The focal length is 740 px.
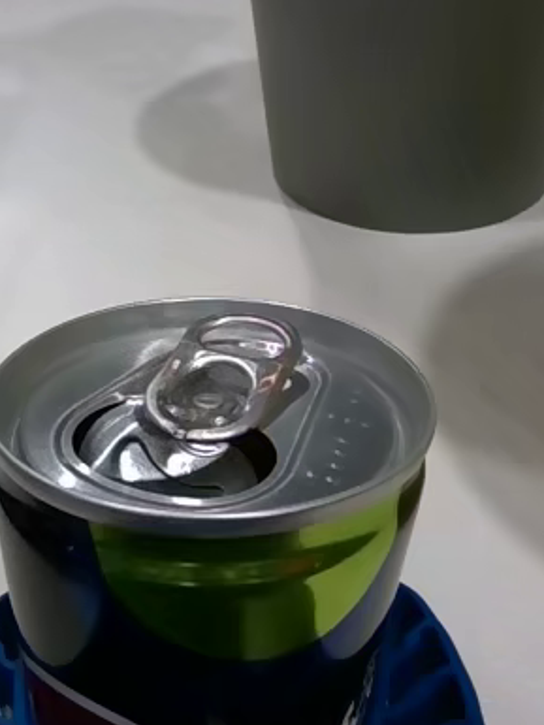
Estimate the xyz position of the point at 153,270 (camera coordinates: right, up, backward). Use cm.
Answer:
(-5.8, 4.5, -35.5)

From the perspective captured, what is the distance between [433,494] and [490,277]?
130mm

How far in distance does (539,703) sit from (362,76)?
0.250 m

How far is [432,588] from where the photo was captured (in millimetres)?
227

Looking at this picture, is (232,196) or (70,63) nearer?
(232,196)

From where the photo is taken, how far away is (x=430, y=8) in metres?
0.298

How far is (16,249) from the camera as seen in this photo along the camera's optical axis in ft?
1.213

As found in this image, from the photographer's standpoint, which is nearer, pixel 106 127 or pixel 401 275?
pixel 401 275

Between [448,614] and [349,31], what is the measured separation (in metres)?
0.234

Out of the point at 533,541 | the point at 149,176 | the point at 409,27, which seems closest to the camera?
the point at 533,541

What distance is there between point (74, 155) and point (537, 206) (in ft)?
0.887

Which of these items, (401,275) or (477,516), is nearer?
(477,516)

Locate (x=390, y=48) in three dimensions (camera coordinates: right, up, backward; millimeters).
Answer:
(49, 132, -313)

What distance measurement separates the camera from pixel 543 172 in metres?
0.378

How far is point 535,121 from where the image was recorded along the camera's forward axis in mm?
346

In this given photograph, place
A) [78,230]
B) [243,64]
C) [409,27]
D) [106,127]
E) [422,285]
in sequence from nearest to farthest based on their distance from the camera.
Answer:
1. [409,27]
2. [422,285]
3. [78,230]
4. [106,127]
5. [243,64]

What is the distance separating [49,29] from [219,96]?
0.790 feet

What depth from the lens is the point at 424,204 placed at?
0.363 metres

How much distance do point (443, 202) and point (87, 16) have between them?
1.532ft

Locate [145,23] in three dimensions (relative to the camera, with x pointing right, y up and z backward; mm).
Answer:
(-112, 302, -643)

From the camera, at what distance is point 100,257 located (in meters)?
0.365

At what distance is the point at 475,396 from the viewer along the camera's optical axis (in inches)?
11.36

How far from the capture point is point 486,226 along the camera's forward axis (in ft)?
1.232
